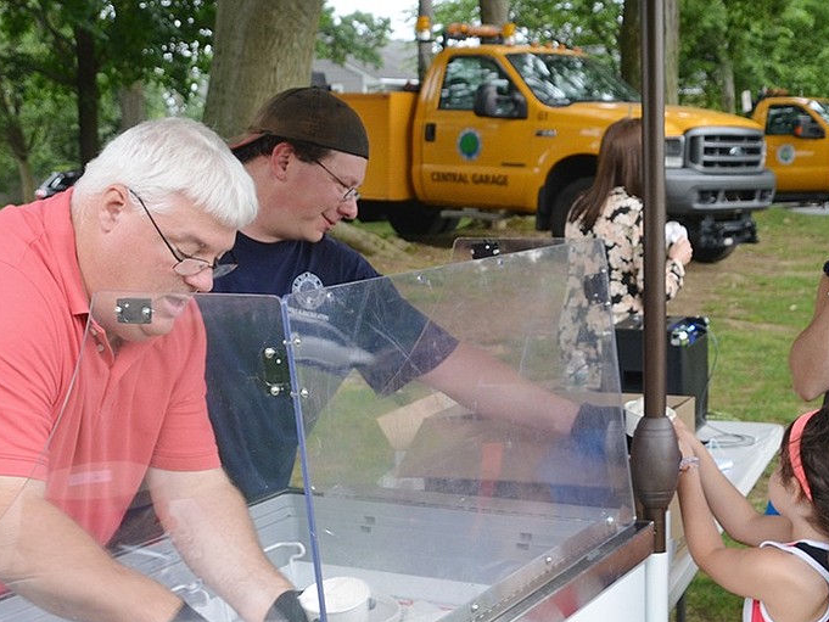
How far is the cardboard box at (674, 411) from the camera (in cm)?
341.2
